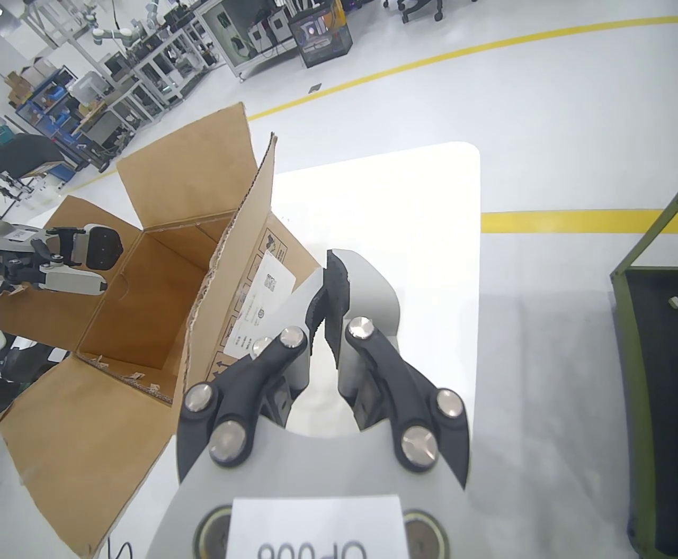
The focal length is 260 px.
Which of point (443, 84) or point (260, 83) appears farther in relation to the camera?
point (260, 83)

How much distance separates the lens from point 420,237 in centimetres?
36.7

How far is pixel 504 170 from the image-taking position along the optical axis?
1052mm

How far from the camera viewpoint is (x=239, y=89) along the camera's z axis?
3.01m

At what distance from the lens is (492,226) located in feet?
3.15

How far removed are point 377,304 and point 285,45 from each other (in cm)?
371.4

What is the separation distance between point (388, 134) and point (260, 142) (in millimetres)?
1148

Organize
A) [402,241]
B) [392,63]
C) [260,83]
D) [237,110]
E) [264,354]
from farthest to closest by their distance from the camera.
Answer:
[260,83]
[392,63]
[402,241]
[237,110]
[264,354]

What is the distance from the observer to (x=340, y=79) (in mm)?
2077

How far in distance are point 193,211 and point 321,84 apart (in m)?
2.37

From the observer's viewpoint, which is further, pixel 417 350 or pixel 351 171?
pixel 351 171

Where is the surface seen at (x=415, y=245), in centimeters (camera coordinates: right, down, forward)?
(12.4, -3.4, 36.5)

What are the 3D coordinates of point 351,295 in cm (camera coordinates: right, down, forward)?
(0.8, 1.0, 9.6)

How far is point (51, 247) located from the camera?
262 millimetres

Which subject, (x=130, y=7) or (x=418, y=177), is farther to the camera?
(x=130, y=7)

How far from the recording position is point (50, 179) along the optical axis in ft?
14.28

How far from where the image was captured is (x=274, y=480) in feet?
0.17

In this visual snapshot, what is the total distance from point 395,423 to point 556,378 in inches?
36.26

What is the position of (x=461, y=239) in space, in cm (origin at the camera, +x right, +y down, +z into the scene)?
(18.0, -4.1, 33.9)

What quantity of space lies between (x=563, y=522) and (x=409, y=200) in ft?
2.83

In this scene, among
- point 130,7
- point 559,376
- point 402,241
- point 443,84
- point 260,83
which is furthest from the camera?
point 130,7

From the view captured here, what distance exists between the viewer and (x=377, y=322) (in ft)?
0.31

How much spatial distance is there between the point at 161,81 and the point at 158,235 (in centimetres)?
529.4
